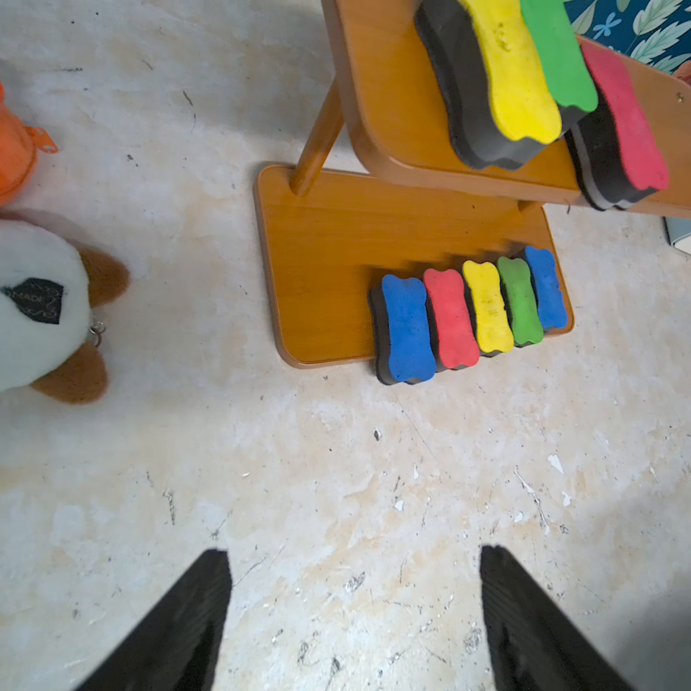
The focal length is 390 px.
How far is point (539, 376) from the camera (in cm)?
35.7
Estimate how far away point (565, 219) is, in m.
0.437
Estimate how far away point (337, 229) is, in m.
0.282
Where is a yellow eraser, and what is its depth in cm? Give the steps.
Location: (481, 274)
Edges: (478, 263), (497, 352)
Size in the image = √((497 - 478)² + (352 - 263)²) = 91 px
Real size ≈ 6.8 cm
Distance from the camera = focal length · real size / size in the image = 390 · 6.8 / 91 = 29.1 cm
